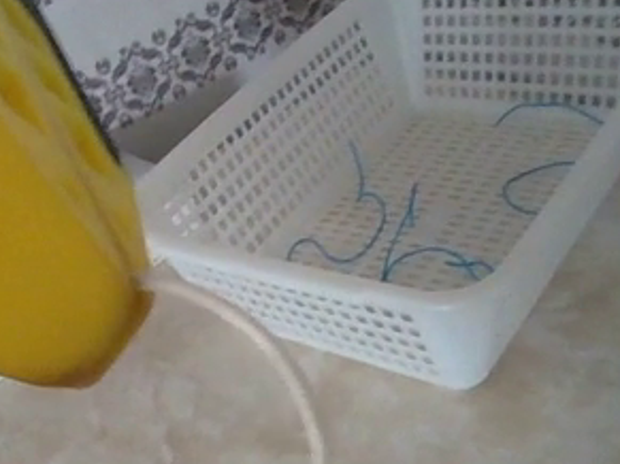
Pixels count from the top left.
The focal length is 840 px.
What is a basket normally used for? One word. Storage
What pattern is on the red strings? The strings are blue and plain.
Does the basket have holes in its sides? Yes, its sides are full of small holes.
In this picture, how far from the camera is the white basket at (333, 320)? 47.1 cm
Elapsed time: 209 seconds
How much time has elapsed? 209 seconds have elapsed.
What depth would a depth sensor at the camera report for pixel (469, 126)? 68.7 cm
